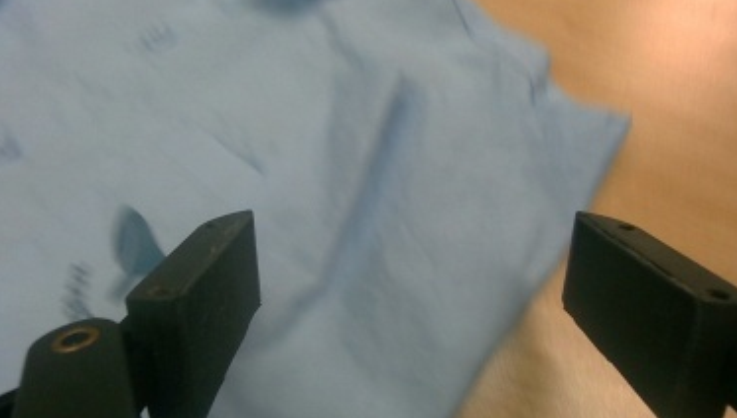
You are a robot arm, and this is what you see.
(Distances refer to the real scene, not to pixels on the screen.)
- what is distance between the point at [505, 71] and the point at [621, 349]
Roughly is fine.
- 12 cm or so.
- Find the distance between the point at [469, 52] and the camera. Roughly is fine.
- Roughly 17 cm from the viewpoint.
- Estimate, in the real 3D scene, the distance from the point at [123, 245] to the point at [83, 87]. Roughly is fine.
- They're about 9 cm apart.
